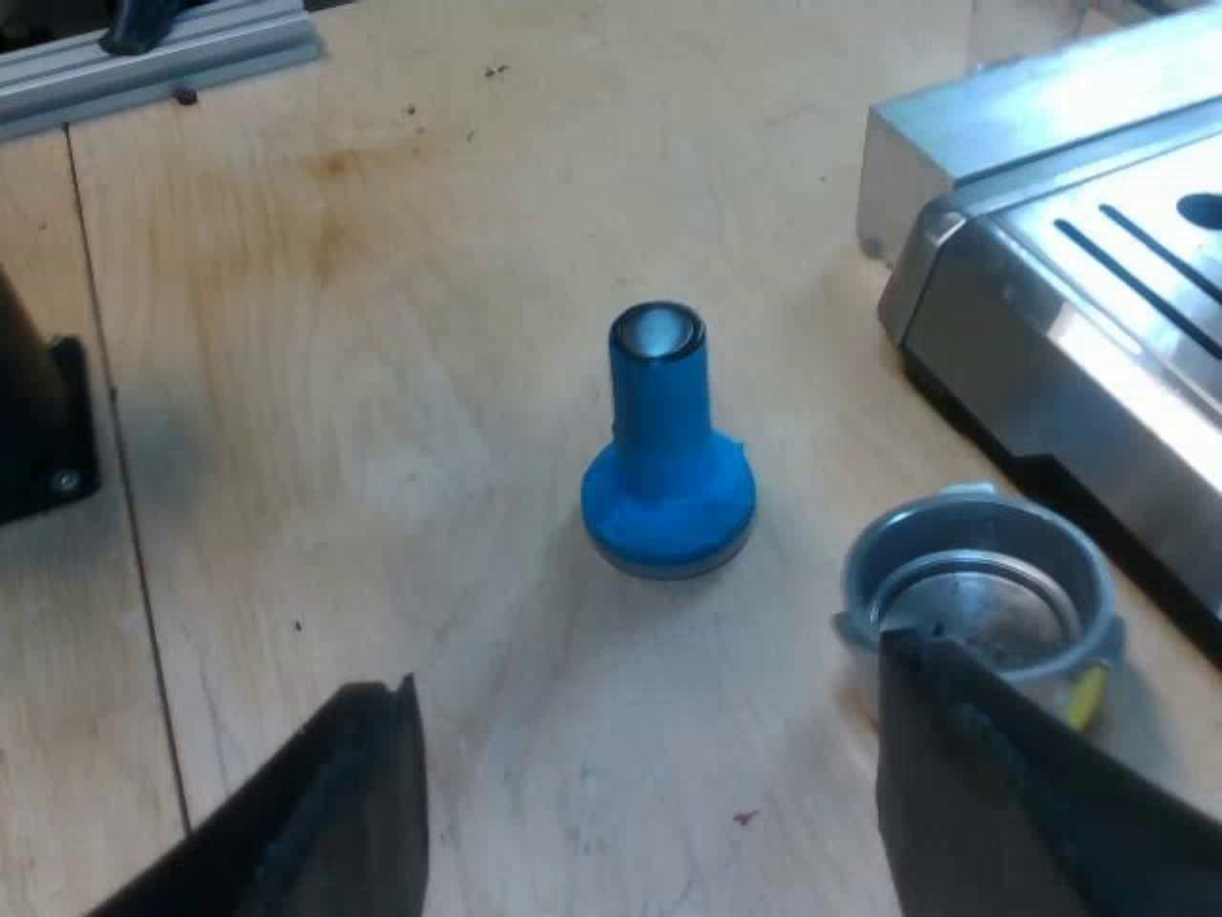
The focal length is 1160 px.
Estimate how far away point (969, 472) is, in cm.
34.7
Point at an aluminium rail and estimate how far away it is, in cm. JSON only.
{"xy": [155, 58], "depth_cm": 52.4}
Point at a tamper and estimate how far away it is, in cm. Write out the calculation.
Pixel: (663, 449)
Edge pixels: (668, 302), (668, 577)
Size in pixels = 577 - 302 = 275 px
Actual size ≈ 7.7 cm
Depth = focal length · actual size / size in pixels = 1160 · 7.7 / 275 = 32.5 cm
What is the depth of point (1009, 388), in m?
0.323
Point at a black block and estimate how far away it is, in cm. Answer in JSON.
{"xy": [39, 421], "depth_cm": 36.1}
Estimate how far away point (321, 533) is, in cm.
34.8
